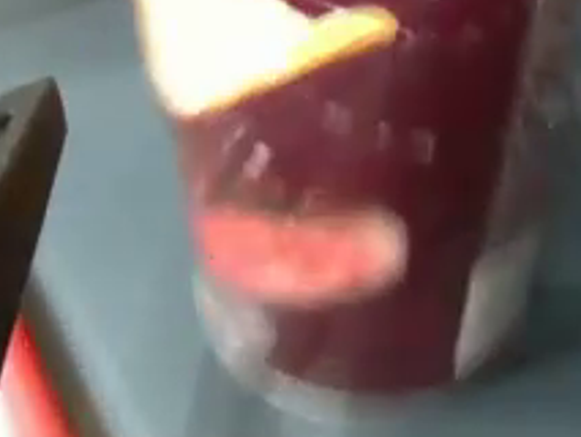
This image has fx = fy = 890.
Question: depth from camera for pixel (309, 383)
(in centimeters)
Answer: 17.0 centimeters

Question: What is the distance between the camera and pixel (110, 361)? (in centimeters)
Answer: 18.4 centimeters

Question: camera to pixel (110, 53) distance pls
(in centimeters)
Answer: 23.7 centimeters

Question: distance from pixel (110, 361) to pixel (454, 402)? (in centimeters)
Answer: 6.8 centimeters

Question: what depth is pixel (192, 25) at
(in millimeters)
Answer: 107 millimeters

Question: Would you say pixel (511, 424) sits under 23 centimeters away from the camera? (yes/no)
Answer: Yes

